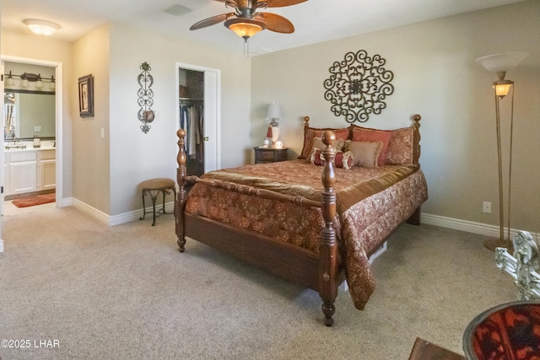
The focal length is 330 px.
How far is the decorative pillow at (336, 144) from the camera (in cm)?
384.3
